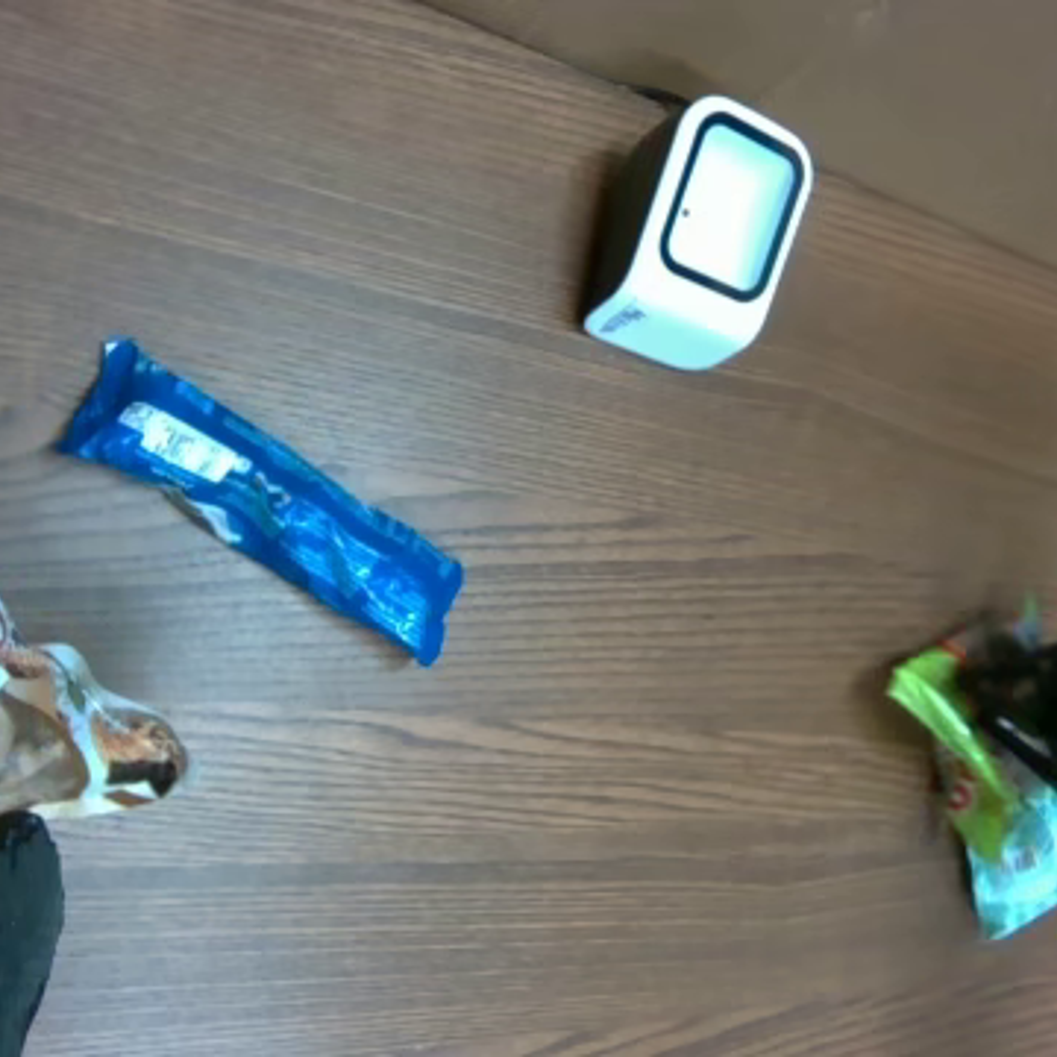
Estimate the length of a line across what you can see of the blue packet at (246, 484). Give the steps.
Physical size ≈ 18.5 cm
Endpoints: (92, 393), (451, 605)
Size in the image = √((451 − 92)² + (605 − 393)²) = 417 px
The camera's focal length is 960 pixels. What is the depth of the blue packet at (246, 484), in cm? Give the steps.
Distance from the camera = focal length × physical size / size in the image = 960 × 18.5 / 417 = 42.6 cm
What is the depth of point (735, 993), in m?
0.56
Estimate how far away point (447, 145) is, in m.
0.51
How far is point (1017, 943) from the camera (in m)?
0.69
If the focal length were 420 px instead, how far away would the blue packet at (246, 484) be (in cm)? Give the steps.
Distance from the camera = focal length × physical size / size in the image = 420 × 18.5 / 417 = 18.6 cm
